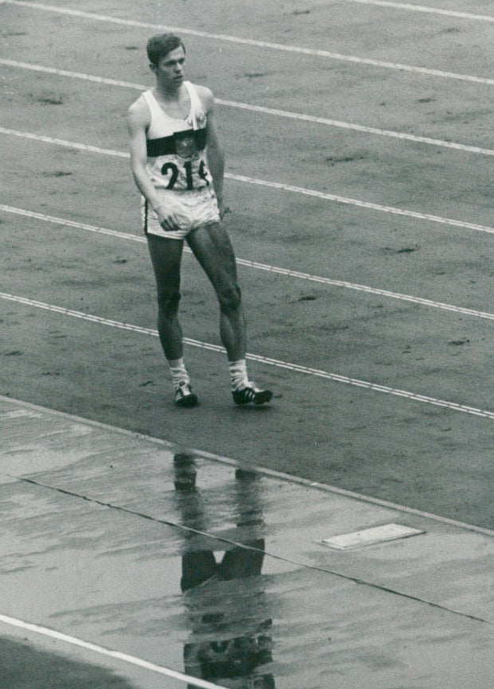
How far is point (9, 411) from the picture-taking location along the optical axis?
11.4 meters

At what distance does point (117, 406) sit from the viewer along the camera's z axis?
11.4 m

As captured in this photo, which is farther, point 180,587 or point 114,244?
point 114,244

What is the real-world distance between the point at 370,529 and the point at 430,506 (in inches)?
16.0

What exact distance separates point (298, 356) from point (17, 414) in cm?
176

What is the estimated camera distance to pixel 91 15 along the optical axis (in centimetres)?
2230

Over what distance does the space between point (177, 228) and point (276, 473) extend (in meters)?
1.57

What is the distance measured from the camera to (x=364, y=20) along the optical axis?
69.5 feet

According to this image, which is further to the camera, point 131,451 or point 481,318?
point 481,318

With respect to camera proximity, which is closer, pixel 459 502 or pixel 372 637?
pixel 372 637

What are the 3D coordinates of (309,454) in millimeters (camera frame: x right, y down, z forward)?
(322, 561, 10520)

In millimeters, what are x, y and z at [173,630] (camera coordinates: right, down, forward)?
(-299, 1169, 8401)

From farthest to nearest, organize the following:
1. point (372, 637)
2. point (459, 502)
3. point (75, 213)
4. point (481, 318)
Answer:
point (75, 213)
point (481, 318)
point (459, 502)
point (372, 637)

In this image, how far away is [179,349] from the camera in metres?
11.4

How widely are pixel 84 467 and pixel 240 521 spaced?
3.81ft

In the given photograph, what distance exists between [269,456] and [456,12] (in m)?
11.6

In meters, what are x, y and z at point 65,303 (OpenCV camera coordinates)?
(-1.18, -0.26, 13.32)

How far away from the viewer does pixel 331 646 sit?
26.8ft

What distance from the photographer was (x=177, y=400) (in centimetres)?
1140

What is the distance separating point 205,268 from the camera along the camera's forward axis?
36.8 feet

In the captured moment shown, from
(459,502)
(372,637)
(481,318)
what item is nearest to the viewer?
(372,637)

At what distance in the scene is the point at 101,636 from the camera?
8371mm

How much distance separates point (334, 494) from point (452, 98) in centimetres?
877
